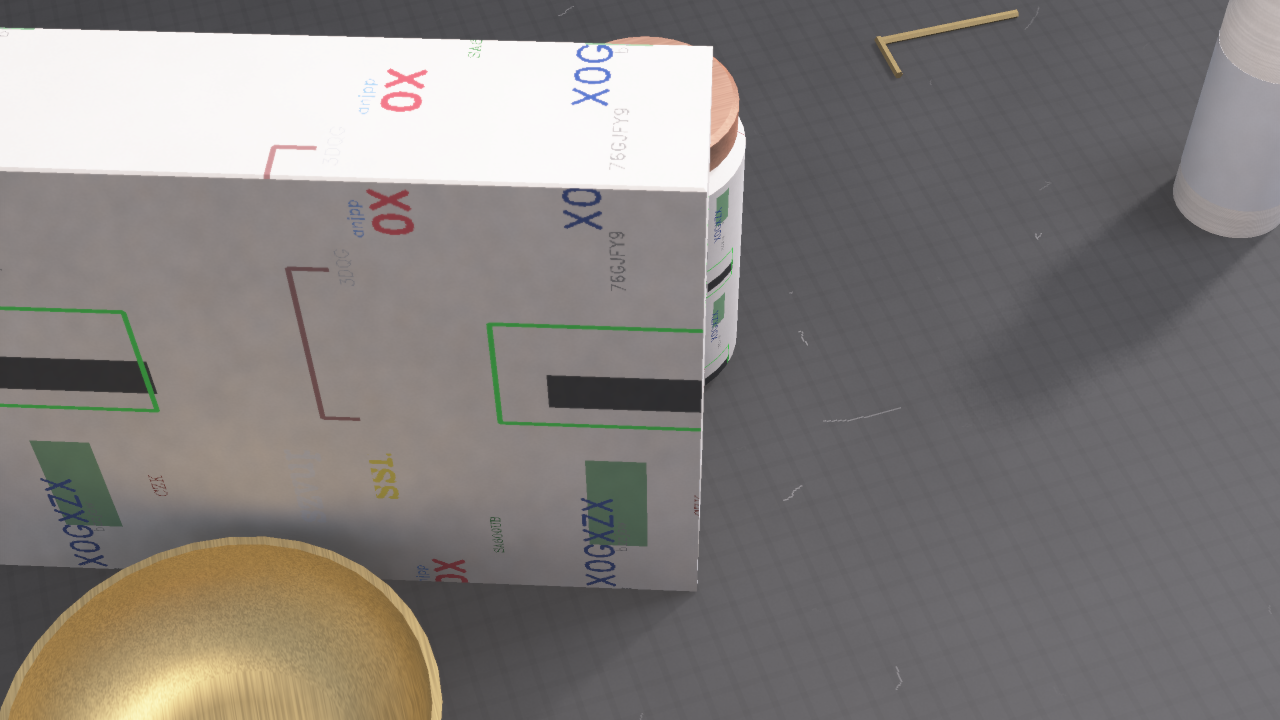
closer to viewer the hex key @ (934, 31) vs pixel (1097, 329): Pixel (1097, 329).
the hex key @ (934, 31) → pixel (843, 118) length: 68 mm.
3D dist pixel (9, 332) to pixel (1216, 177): 442 mm.
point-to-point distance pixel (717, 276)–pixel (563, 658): 139 mm.
